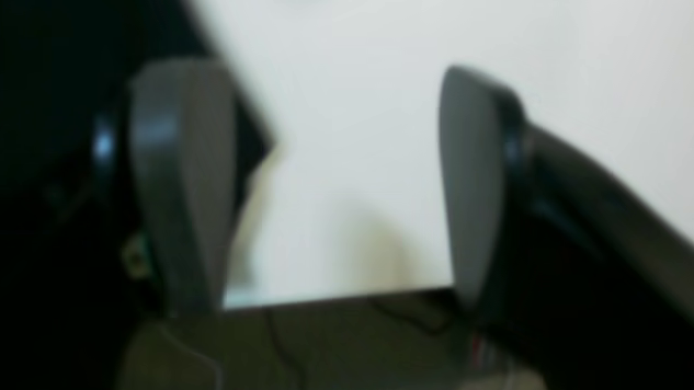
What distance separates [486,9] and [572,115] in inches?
2.23

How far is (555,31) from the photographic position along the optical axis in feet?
0.714

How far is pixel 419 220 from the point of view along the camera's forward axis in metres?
0.209

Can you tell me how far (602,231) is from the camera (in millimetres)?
71

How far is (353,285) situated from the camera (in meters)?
0.202

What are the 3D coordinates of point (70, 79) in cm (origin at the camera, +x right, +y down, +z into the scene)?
(-7.2, -3.0, 15.4)

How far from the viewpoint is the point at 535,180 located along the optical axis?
82 millimetres

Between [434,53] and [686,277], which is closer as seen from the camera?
[686,277]

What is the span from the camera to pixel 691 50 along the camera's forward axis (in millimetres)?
250

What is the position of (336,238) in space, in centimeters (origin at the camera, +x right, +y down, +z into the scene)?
(-0.4, 1.4, 19.6)

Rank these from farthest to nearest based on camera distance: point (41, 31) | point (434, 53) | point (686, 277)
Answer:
point (434, 53), point (41, 31), point (686, 277)

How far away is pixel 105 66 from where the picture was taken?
0.513 feet

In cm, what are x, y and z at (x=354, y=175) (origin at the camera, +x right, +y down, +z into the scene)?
(0.2, -0.6, 19.5)

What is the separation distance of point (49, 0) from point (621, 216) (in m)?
0.142

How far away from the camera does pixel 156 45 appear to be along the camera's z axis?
161mm

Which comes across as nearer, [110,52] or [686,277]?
[686,277]

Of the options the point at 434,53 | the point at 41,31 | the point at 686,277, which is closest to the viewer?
the point at 686,277

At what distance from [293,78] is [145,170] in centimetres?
10.4

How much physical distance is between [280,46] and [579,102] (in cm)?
12.1

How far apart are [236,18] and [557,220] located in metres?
0.121

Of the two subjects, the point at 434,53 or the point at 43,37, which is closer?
the point at 43,37

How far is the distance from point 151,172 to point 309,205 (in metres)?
0.110

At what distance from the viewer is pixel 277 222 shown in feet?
0.613
